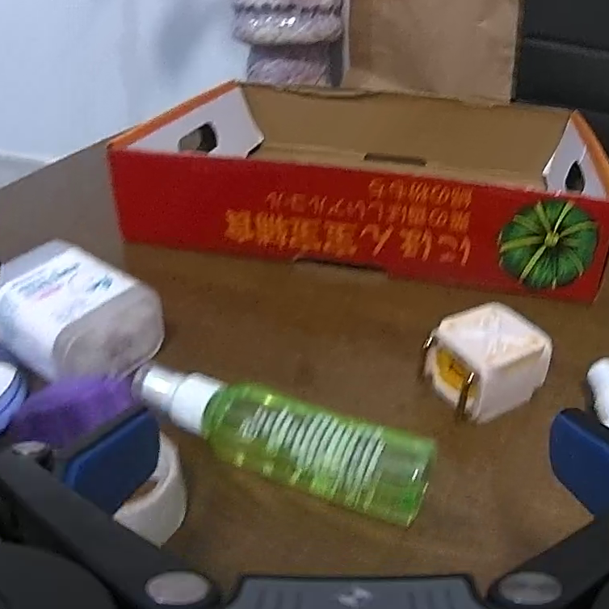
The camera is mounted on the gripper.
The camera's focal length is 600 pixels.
<question>Distance from the cream cube-shaped gadget at [486, 356] to the red cardboard box at [491, 195] (mm)?</question>
<answer>114</answer>
<question>Next: the red cardboard box or the cream cube-shaped gadget, which is closer to the camera?</question>
<answer>cream cube-shaped gadget</answer>
<question>Is the cream cube-shaped gadget more than 80 millimeters wide, edge to edge?</question>
<answer>No</answer>
